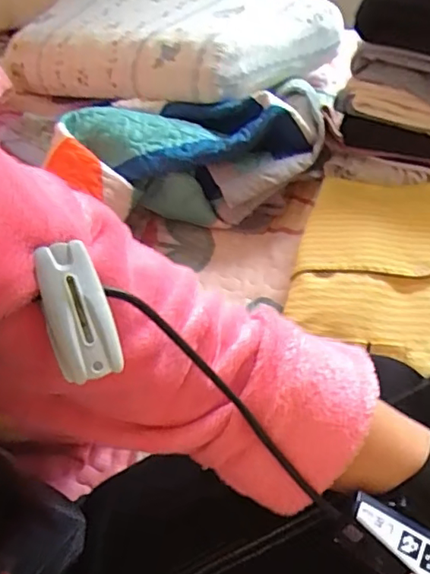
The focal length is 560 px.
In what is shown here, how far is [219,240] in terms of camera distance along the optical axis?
2.319 feet

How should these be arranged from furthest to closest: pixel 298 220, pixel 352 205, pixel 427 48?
pixel 298 220 → pixel 352 205 → pixel 427 48

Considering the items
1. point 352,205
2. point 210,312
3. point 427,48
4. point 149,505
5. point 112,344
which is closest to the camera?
point 112,344

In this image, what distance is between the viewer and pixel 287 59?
0.760 metres

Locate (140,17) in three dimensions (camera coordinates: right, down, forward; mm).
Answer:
(-103, -374, 832)

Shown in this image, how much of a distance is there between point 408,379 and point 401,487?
114mm

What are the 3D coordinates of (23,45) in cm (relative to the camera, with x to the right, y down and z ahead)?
(-28.7, -36.1, 90.5)

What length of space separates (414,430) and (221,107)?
19.43 inches

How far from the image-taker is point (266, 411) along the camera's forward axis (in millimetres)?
310

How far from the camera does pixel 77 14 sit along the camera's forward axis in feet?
2.938

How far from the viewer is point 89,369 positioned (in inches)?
9.31

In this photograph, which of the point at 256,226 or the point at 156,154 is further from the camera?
the point at 256,226

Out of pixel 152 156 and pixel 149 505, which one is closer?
pixel 149 505

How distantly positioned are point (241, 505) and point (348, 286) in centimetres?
25.0

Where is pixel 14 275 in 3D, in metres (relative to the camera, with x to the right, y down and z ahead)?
(-0.080, -0.004, 0.231)

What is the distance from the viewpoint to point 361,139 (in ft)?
2.292

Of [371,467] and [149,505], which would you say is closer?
[371,467]

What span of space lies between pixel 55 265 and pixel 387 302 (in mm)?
383

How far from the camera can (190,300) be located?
29.5 cm

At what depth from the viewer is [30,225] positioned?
238 millimetres

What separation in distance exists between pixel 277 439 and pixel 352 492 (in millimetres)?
63

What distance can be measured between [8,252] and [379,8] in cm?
51.3

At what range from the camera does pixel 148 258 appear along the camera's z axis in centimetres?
29.5
